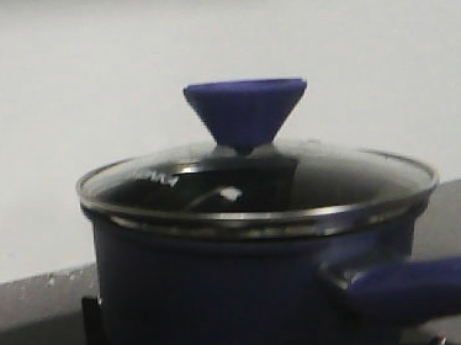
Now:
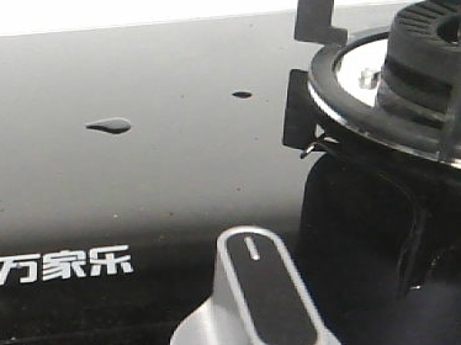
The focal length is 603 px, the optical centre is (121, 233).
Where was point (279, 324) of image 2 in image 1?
out of view
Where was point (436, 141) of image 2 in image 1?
out of view
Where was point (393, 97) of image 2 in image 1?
out of view
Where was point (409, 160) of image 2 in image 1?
out of view
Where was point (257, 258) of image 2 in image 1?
out of view
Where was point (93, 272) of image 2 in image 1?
out of view
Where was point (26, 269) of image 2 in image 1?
out of view
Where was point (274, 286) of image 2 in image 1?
out of view
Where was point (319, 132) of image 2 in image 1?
out of view
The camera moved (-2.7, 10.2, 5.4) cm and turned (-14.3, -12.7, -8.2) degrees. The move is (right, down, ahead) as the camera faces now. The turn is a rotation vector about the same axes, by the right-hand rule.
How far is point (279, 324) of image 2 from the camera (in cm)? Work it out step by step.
Same point in image 1: out of view, so can't triangulate
Estimated depth ≈ 12.3 cm
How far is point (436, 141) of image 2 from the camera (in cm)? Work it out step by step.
Same point in image 1: out of view, so can't triangulate
Estimated depth ≈ 25.3 cm
